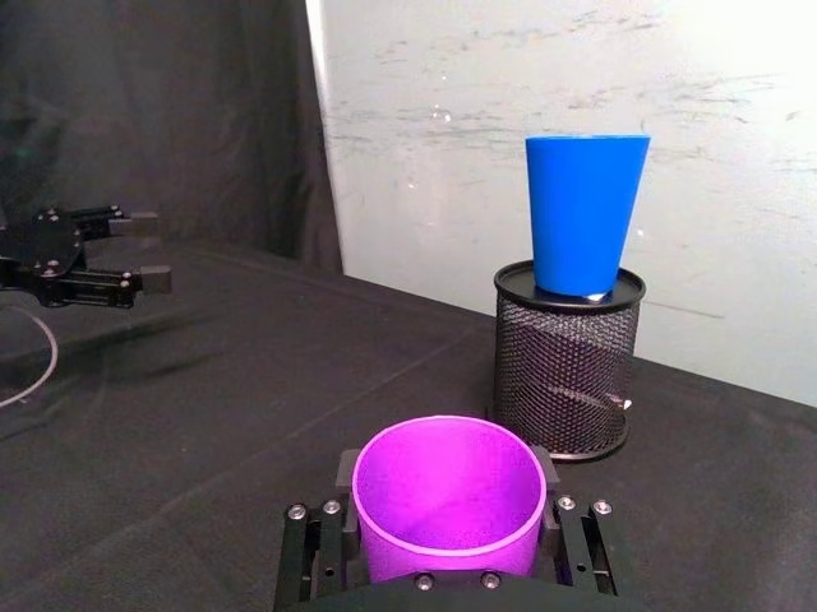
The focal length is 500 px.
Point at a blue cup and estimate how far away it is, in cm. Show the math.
Position in the image: (582, 177)
Edge pixels: (531, 216), (629, 216)
Size in pixels = 629 - 531 = 98 px
Physical size: about 4.9 cm
Distance = focal length * physical size / size in pixels = 500 * 4.9 / 98 = 25.0 cm
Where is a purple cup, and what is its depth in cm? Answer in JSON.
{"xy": [449, 490], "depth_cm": 16.7}
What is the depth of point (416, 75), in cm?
81.7
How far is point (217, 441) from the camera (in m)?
0.316
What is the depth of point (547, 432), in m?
0.288
